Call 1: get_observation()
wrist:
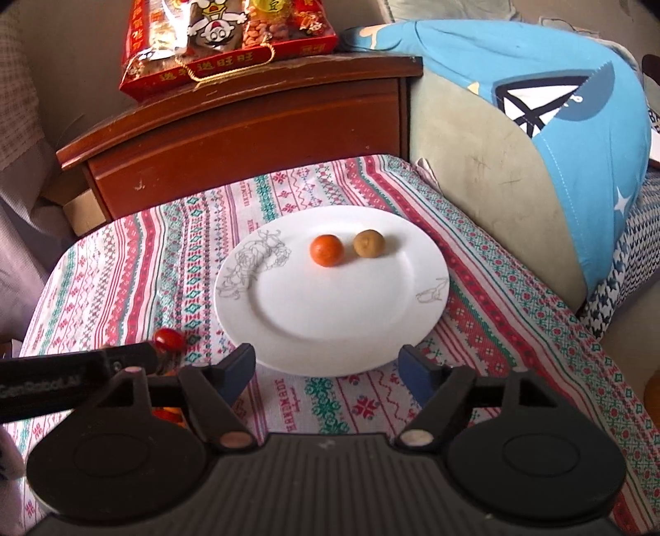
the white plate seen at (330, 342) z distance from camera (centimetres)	22.1
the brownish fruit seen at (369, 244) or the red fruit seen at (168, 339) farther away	brownish fruit
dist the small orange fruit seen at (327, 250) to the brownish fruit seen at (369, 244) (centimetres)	4.0
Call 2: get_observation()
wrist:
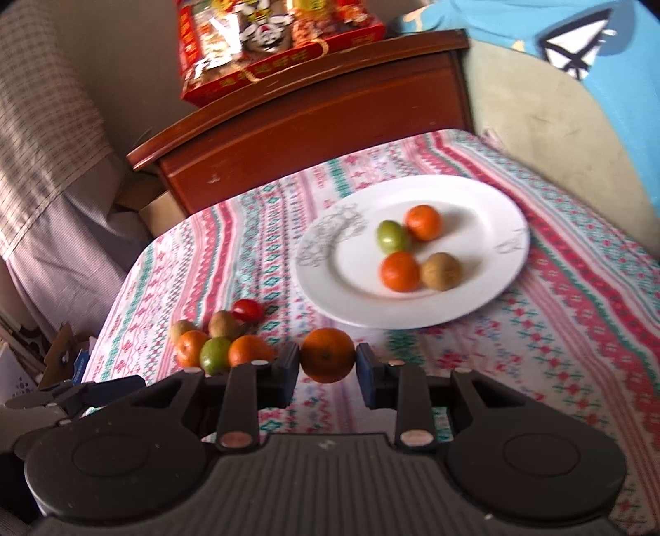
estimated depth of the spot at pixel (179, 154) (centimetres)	35.8
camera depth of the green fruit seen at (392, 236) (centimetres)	23.7
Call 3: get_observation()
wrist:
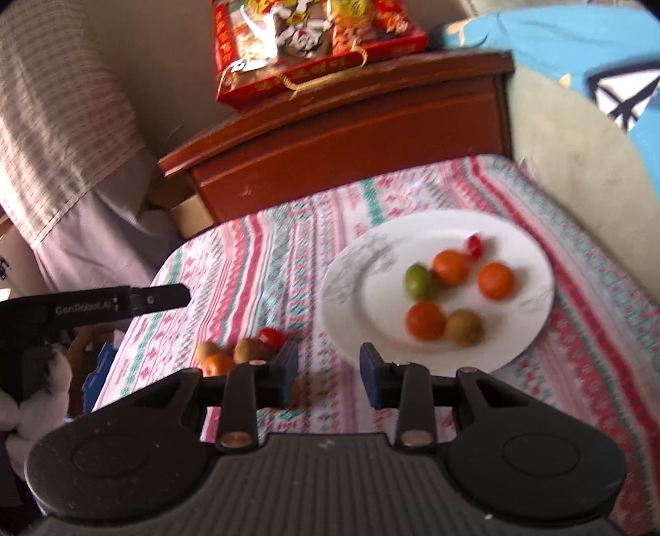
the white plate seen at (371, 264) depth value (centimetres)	30.1
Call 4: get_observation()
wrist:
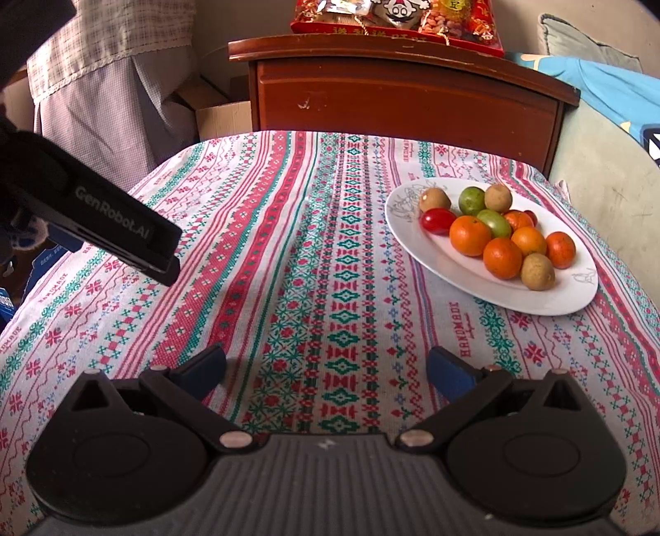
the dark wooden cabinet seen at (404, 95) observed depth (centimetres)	33.2
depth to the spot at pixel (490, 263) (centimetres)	19.2
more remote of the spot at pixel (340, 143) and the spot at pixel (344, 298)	spot at pixel (340, 143)
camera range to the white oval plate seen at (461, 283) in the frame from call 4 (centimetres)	17.8
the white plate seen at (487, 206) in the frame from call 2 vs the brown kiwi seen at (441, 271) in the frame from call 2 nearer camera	brown kiwi
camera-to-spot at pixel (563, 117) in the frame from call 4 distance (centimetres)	31.9
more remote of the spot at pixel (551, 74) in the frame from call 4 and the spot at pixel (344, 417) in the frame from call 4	spot at pixel (551, 74) in the frame from call 4
